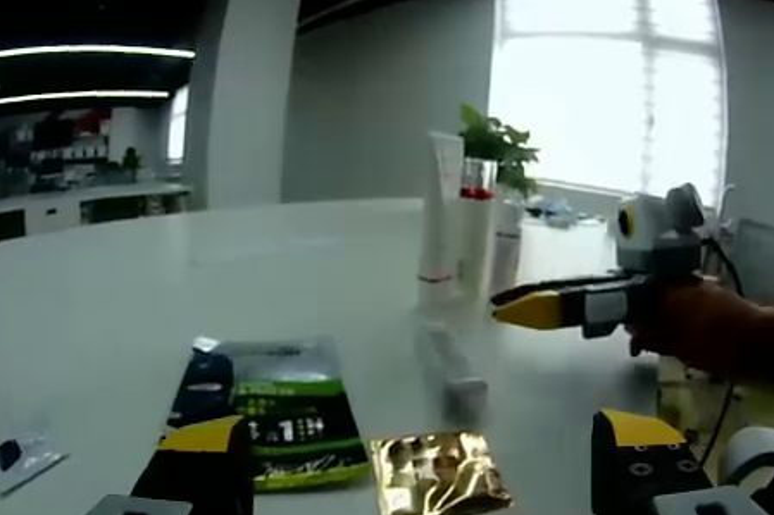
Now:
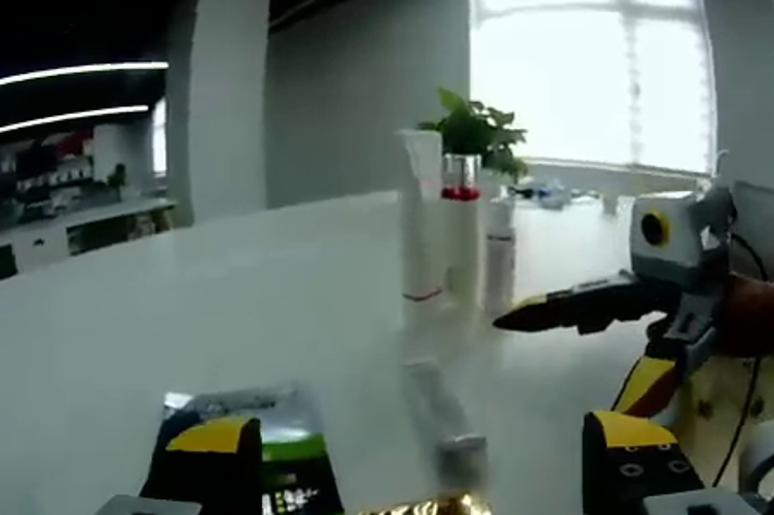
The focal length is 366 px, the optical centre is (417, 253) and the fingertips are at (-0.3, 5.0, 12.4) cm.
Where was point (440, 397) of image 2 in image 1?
[449, 353]
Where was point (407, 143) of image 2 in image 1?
[435, 144]
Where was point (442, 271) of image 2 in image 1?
[454, 261]
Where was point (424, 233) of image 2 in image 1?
[442, 224]
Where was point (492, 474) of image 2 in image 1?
[489, 419]
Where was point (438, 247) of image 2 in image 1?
[453, 239]
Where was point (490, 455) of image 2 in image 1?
[490, 400]
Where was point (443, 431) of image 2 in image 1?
[450, 375]
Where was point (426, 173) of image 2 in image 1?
[448, 170]
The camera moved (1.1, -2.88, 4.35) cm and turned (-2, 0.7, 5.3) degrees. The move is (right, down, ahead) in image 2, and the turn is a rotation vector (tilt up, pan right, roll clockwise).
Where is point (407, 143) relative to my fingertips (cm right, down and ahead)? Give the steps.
In image 1: (435, 144)
Lens distortion: too large to triangulate
Estimated depth ≈ 30.1 cm
Right of the camera ≈ -0.8 cm
Down from the camera ≈ -9.3 cm
From the fingertips = (right, down, depth) - fingertips = (-0.8, -9.3, 30.1) - (-0.3, 5.0, 12.4) = (-0.5, -14.3, 17.7) cm
If I closed now, would that point be between the fingertips? no
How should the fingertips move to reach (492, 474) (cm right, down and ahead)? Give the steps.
In image 1: (489, 419)
Lens distortion: too large to triangulate
Estimated depth ≈ 17.4 cm
Right of the camera ≈ 4.2 cm
Down from the camera ≈ 12.3 cm
From the fingertips = (right, down, depth) - fingertips = (4.2, 12.3, 17.4) - (-0.3, 5.0, 12.4) = (4.5, 7.3, 5.0) cm
If I closed now, would that point be between the fingertips? no
